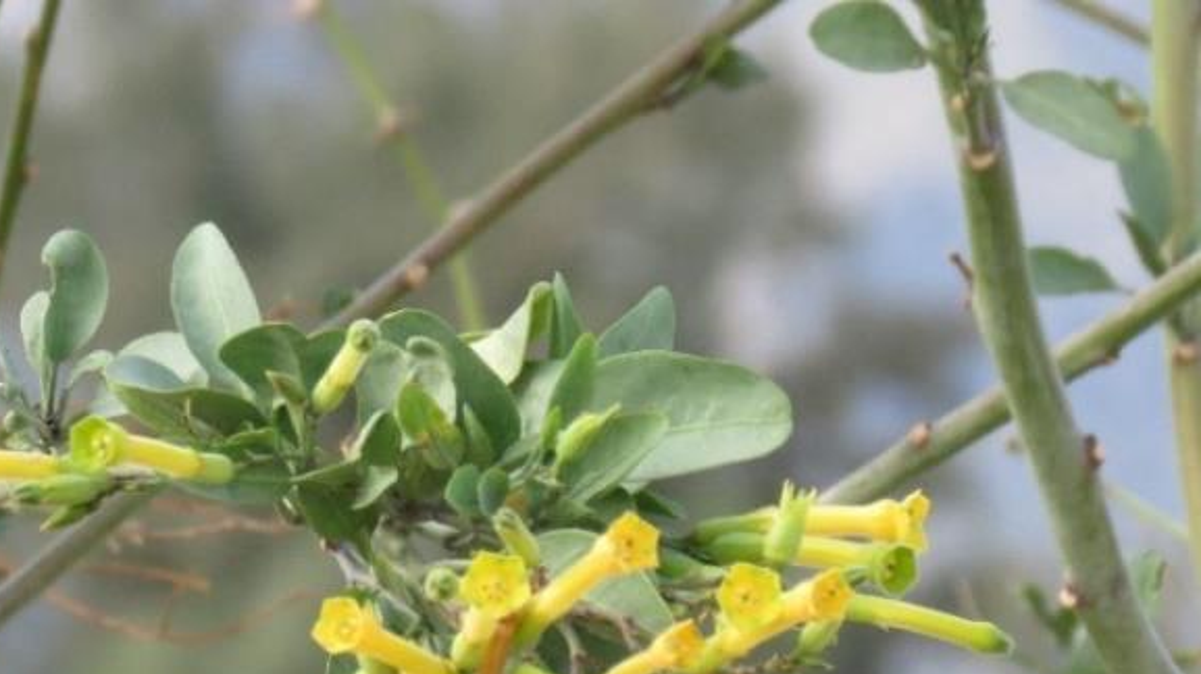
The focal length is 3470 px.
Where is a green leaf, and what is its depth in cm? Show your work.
Location: (696, 408)
Opposite edges: (596, 381), (787, 433)
Span in the image = sqrt((787 - 596)^2 + (433 - 381)^2) = 198 px
True span: about 3.0 cm
Depth = focal length * true span / span in the image = 3470 * 3.0 / 198 = 52.6 cm
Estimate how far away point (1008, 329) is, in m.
0.580
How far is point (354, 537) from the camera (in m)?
0.515
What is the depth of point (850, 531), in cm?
50.9
